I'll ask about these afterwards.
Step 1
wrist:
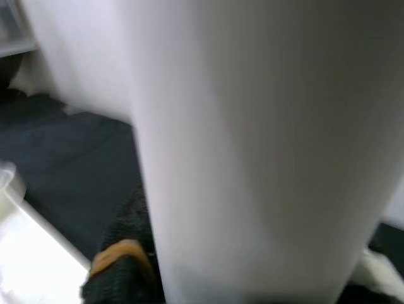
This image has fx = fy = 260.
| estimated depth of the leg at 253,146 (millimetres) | 46 |
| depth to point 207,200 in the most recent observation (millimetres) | 53 |
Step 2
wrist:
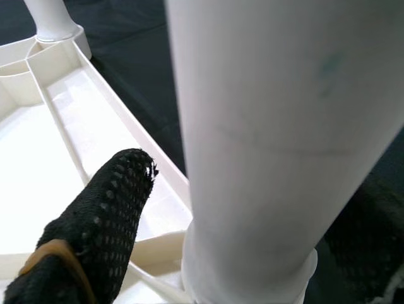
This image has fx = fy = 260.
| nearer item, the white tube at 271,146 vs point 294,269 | white tube at 271,146 |
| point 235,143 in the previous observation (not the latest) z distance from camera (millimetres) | 46 |
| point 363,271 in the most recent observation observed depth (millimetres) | 64 |
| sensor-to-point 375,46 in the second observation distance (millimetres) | 39 |
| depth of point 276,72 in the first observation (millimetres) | 40 |
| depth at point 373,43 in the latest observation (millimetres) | 39 |
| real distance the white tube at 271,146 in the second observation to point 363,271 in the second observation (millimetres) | 43 |
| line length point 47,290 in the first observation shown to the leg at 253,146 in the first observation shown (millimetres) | 238 |
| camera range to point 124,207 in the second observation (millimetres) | 70 |
